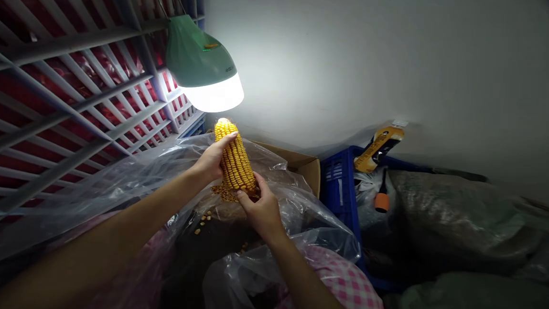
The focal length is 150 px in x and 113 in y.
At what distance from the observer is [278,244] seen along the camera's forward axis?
0.222 metres

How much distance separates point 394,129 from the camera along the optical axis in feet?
1.464

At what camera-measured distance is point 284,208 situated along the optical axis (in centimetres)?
45.6

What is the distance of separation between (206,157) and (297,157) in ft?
1.411

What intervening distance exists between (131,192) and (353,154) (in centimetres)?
60.2

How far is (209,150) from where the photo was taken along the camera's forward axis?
0.809ft

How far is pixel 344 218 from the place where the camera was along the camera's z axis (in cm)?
43.7

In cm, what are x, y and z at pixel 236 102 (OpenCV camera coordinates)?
(-7.0, -12.6, 26.1)

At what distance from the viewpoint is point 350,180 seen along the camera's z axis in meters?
0.471

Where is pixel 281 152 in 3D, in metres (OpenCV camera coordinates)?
(0.026, -0.012, 0.587)

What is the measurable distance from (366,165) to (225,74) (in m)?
0.501

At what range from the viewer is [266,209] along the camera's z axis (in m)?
0.240

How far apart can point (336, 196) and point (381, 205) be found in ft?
0.369

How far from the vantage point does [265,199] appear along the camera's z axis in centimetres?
25.1

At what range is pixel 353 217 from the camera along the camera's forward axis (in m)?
0.407

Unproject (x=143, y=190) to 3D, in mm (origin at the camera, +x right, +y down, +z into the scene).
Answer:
(-204, 75, 221)
